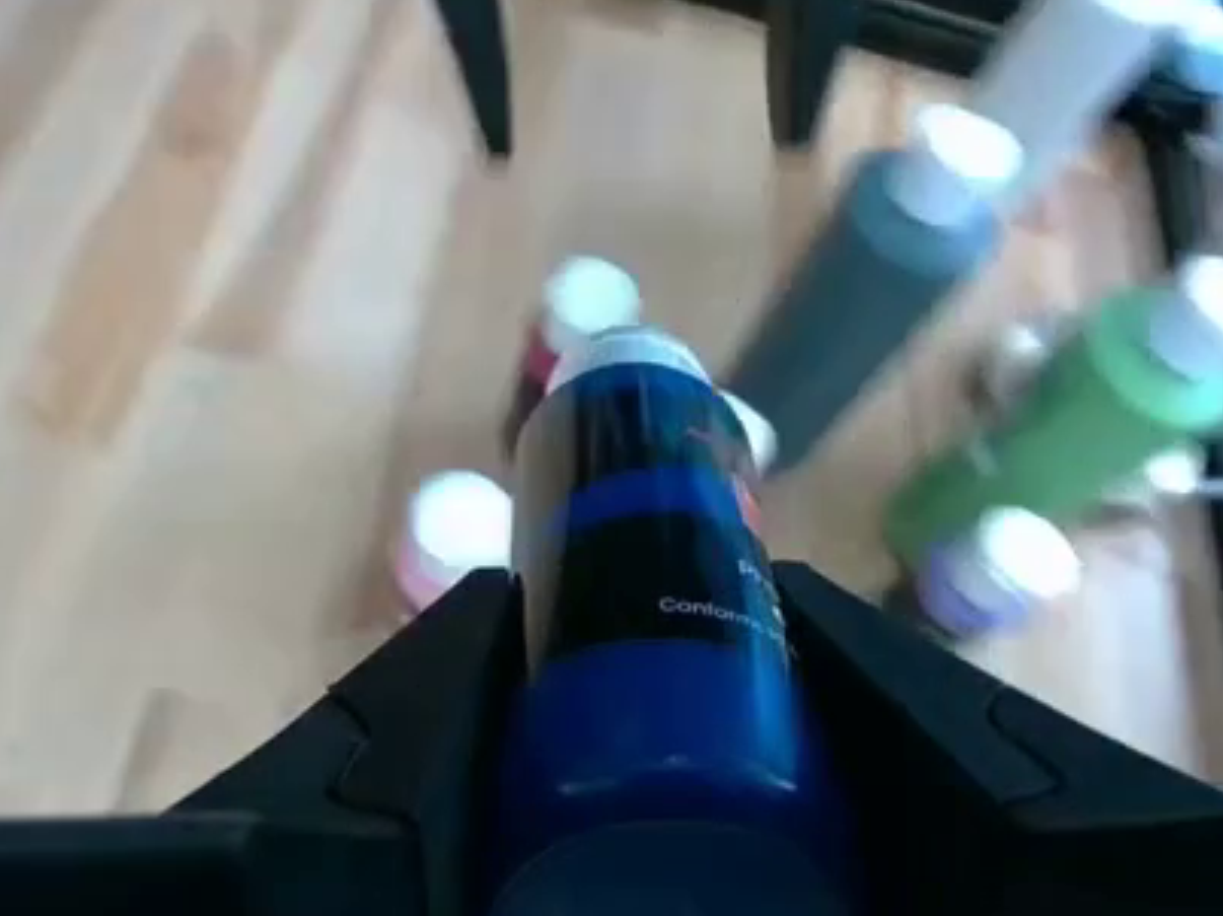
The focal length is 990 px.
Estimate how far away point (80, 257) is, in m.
0.393
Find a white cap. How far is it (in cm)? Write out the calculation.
Position in the image: (953, 168)
Edges: (932, 224), (978, 115)
Size in the image = √((978 - 932)² + (224 - 115)²) = 118 px
Actual size ≈ 3.2 cm
Distance = focal length · actual size / size in the image = 990 · 3.2 / 118 = 26.8 cm
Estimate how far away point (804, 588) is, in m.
0.099
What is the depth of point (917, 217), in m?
0.288
